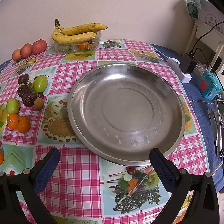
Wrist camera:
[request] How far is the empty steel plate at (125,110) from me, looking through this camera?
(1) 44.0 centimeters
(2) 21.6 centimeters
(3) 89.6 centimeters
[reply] 2
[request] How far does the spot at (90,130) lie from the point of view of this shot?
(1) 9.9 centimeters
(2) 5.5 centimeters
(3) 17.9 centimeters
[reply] 3
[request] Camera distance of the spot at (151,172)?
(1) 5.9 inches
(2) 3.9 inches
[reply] 1
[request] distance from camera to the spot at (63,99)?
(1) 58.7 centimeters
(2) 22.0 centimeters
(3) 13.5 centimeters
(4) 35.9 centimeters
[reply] 2
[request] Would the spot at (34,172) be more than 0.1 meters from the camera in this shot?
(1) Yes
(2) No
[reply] 2
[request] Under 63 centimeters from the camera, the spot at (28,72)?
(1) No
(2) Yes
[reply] 2
